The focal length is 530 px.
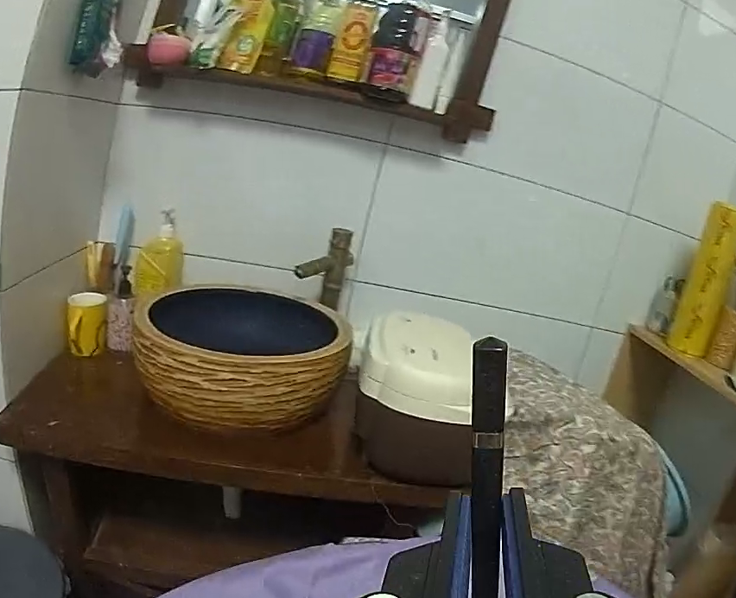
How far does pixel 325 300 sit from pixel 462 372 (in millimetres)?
430

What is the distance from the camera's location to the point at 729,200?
1143mm

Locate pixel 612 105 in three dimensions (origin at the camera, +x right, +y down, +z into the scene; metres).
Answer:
(0.536, -0.466, 1.077)

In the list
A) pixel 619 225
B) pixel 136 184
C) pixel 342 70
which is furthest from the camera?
pixel 619 225

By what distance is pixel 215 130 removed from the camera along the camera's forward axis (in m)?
1.04

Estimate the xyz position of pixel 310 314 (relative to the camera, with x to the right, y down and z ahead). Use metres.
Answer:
(-0.109, 0.028, 1.001)

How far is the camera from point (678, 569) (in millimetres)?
988

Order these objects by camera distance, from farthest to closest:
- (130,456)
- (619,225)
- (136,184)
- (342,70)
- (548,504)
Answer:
(619,225)
(136,184)
(342,70)
(548,504)
(130,456)

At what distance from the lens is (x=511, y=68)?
1.05 meters

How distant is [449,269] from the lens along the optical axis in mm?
1160

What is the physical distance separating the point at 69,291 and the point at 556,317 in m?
1.09

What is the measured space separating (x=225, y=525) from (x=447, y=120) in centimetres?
89.8

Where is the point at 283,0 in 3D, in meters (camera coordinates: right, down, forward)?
(-0.191, -0.577, 0.909)

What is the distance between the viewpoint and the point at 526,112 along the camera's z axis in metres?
1.08

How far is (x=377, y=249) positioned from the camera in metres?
1.14

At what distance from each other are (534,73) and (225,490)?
107.8 cm

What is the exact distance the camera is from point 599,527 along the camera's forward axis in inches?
31.43

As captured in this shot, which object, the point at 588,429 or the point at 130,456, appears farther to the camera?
the point at 588,429

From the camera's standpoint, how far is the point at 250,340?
1.00 m

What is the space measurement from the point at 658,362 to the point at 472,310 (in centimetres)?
54.6

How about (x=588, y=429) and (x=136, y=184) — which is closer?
(x=588, y=429)

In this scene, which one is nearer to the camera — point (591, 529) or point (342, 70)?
point (591, 529)

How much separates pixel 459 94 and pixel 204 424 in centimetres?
78.3
